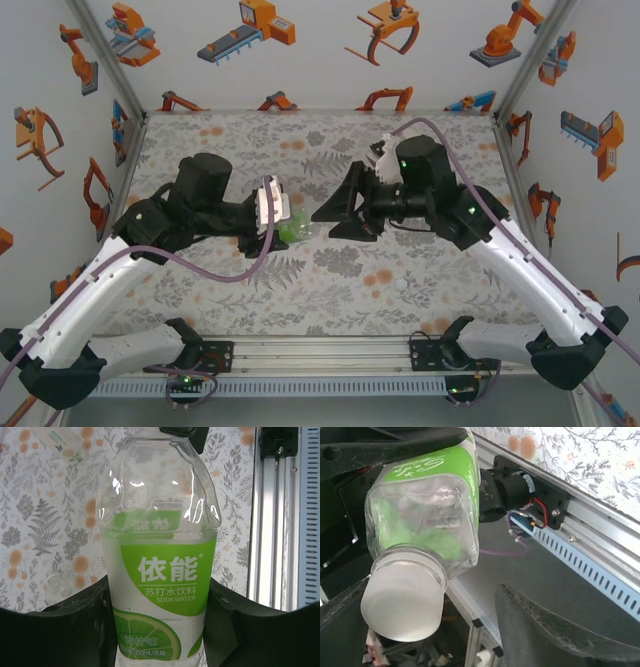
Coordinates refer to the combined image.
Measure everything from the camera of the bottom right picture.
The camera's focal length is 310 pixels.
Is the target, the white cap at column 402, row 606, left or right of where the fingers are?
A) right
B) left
B

